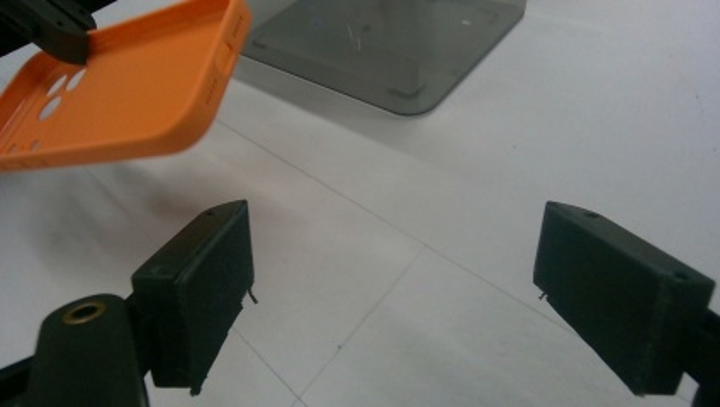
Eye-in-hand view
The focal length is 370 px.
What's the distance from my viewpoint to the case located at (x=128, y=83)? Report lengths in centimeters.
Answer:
~16.3 cm
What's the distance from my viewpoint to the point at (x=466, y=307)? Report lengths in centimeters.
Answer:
~16.8 cm
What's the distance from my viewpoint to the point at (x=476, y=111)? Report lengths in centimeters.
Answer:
~24.4 cm
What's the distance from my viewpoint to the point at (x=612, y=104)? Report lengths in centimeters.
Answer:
~22.7 cm
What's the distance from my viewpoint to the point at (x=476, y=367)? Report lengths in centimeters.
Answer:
~15.3 cm
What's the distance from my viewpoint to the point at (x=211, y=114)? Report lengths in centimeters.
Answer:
~12.8 cm
